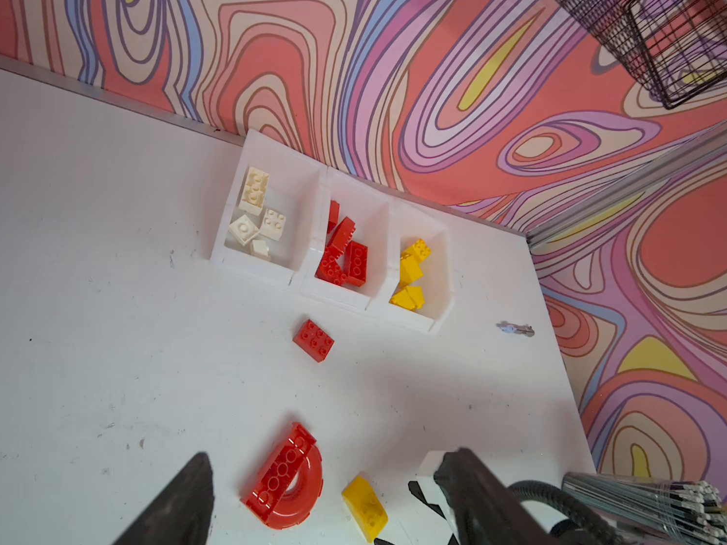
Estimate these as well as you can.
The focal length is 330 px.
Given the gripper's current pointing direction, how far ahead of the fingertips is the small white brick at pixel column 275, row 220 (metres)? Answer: 0.409 metres.
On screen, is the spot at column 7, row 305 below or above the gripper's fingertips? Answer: The spot at column 7, row 305 appears above the gripper's fingertips in the picture.
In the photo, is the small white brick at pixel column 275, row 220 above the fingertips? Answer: Yes.
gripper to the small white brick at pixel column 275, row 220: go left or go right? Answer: Left, as far as I can tell.
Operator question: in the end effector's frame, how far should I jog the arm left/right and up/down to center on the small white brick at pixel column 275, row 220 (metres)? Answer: Go 0.076 metres left and 0.047 metres down.
